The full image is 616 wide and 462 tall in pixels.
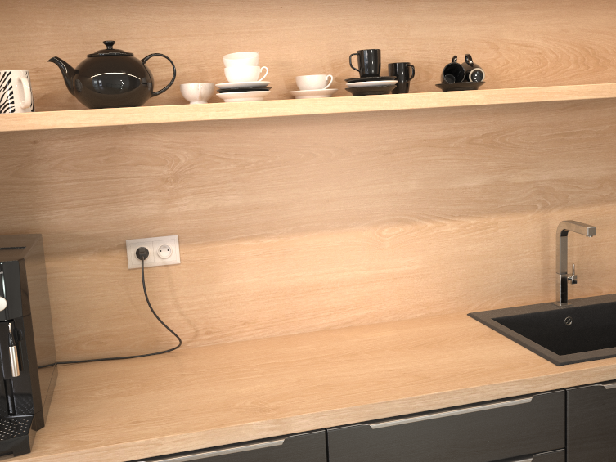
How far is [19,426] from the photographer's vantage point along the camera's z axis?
1.57 m

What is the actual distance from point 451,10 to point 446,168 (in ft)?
1.58

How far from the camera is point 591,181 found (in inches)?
94.9

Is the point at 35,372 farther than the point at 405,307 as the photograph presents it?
No

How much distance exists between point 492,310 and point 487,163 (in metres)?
0.47

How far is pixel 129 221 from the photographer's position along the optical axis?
206 centimetres

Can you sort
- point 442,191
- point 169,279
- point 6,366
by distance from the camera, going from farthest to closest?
1. point 442,191
2. point 169,279
3. point 6,366

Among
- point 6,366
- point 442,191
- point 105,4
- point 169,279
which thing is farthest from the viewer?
point 442,191

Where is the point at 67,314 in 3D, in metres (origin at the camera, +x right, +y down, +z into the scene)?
(-0.68, 0.23, 2.06)

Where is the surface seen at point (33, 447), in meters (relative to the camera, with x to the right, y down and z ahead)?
(-0.58, 0.46, 1.55)

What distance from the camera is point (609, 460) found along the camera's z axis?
1.86 metres

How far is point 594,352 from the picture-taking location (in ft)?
6.23

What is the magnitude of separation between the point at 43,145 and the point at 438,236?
1.20 metres

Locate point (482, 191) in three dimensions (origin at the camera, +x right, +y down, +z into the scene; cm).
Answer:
(56, -13, 232)

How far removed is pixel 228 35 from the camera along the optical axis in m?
2.05

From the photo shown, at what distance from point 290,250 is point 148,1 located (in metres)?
0.81

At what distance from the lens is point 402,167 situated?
2.24m

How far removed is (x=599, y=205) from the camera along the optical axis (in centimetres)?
243

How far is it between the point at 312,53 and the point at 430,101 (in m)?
0.40

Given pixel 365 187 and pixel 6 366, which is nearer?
pixel 6 366

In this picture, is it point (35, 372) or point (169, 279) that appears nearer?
point (35, 372)

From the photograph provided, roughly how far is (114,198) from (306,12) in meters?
0.76

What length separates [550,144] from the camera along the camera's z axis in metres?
2.35
